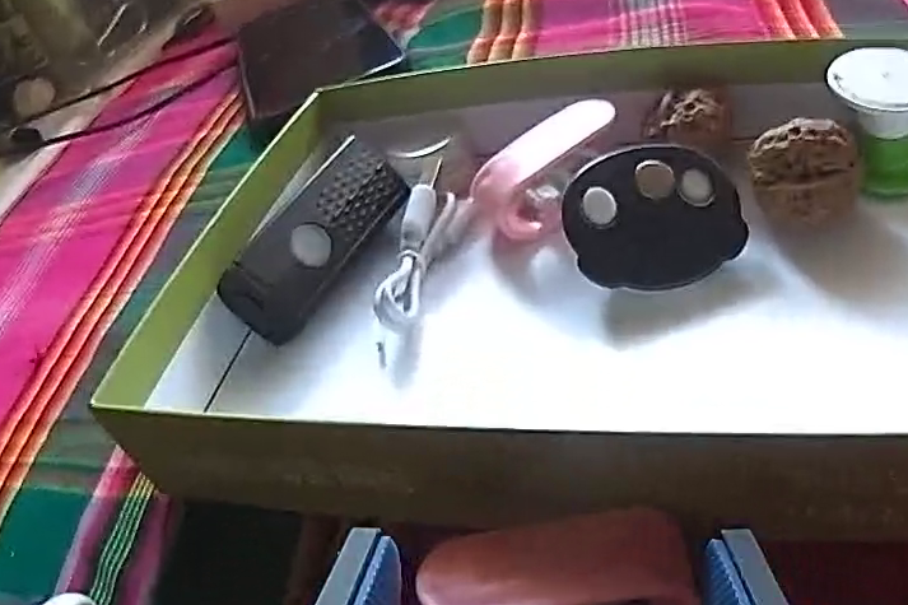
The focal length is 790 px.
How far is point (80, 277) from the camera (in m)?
0.281
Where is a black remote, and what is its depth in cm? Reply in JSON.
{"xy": [317, 241], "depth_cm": 21.4}
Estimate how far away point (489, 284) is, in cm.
21.4
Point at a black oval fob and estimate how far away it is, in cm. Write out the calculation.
Location: (652, 218)
Edges: (572, 247), (736, 187)
Size in the image = √((736 − 572)² + (247 − 187)²) = 175 px
Physical size ≈ 4.6 cm
Distance from the camera = focal length × physical size / size in the image = 790 × 4.6 / 175 = 20.8 cm
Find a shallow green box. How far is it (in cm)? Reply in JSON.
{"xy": [678, 485], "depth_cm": 13.2}
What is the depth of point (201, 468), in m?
0.166
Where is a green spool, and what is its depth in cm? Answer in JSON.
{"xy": [888, 116], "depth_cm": 19.0}
